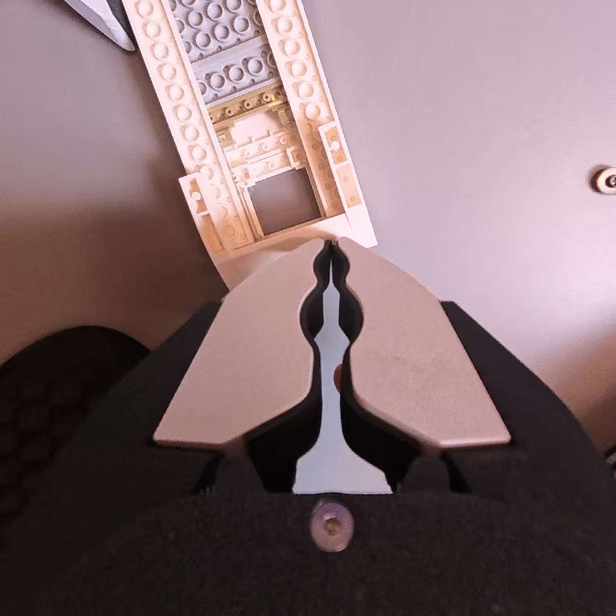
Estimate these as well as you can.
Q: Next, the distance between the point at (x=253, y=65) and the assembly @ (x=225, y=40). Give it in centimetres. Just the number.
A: 1.4
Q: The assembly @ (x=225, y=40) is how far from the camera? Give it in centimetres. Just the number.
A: 13.5
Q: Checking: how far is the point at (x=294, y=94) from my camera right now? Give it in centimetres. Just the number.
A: 13.6
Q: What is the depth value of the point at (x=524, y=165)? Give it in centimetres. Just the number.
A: 14.0
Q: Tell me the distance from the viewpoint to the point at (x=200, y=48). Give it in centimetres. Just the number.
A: 13.9
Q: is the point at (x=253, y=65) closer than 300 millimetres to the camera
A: yes
